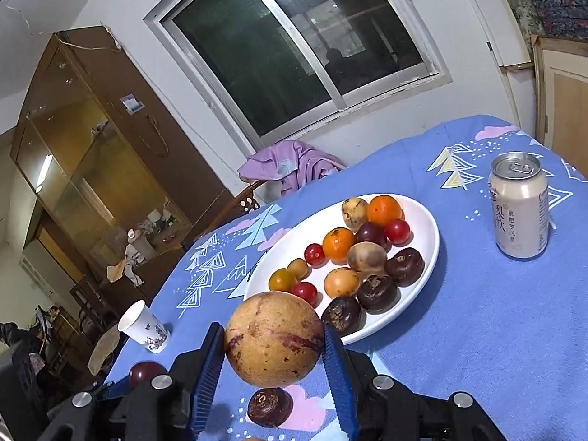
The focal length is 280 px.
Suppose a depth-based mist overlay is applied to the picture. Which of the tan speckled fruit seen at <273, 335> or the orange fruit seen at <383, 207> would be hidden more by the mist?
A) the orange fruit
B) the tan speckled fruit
A
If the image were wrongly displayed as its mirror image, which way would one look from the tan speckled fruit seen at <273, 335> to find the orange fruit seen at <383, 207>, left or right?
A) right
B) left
B
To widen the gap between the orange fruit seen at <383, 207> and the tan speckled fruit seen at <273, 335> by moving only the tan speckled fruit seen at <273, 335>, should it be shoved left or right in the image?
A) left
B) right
A
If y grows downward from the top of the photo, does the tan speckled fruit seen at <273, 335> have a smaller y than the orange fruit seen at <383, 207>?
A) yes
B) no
B
